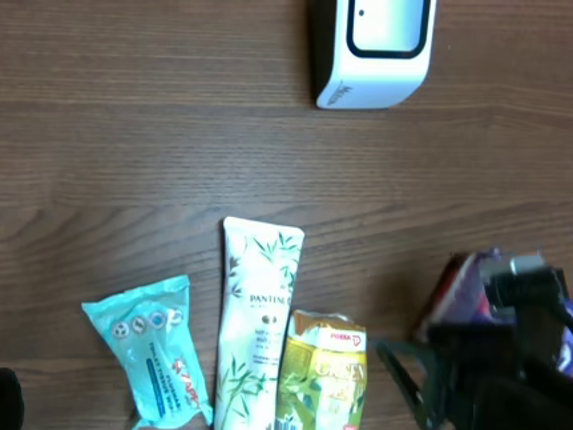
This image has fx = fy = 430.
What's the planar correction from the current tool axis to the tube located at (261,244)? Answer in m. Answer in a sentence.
Aligning the claw with the tube located at (261,244) in the gripper frame takes 0.017m right and 0.095m down.
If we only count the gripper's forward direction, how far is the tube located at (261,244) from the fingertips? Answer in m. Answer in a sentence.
The approach depth from the fingertips to the tube located at (261,244) is about 0.264m.
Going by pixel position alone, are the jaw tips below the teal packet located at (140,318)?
Yep.
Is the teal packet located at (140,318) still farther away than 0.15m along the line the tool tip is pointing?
yep
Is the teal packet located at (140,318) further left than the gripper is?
yep
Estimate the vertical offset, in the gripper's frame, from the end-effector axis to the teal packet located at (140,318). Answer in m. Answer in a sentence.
For the arm to point straight at the teal packet located at (140,318), its up/down shift in gripper coordinates is 0.134m down.
